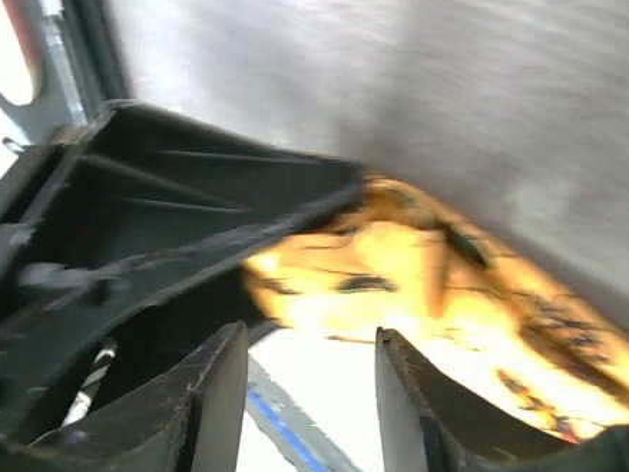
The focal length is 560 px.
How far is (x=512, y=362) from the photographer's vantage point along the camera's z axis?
0.15m

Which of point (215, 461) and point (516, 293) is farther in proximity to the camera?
point (516, 293)

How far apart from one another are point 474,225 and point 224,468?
9.1cm

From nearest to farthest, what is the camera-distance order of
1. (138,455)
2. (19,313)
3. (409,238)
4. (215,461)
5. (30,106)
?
(138,455)
(215,461)
(19,313)
(409,238)
(30,106)

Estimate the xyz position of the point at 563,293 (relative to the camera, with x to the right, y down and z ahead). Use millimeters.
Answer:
(62, 14, 139)

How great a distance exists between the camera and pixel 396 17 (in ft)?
0.47

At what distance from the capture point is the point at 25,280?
13.9 cm

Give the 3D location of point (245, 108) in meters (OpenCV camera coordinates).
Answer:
(-0.027, -0.050, 0.223)

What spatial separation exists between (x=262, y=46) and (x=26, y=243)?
0.330ft

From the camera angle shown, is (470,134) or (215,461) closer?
(215,461)

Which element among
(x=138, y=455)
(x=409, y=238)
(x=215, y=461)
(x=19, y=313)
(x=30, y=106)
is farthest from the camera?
(x=30, y=106)

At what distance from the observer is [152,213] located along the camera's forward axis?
0.16 m

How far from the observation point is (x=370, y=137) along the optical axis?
0.565ft

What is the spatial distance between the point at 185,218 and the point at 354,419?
0.17m

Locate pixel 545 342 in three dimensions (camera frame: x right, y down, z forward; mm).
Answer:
(60, 28, 144)

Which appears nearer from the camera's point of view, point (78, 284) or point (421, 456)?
point (421, 456)

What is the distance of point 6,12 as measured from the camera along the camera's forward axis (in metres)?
0.37

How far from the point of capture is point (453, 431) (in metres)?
0.08

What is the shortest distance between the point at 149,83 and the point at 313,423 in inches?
8.63

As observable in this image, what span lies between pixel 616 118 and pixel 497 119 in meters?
0.03

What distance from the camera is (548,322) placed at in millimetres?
142

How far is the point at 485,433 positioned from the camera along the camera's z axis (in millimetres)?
75
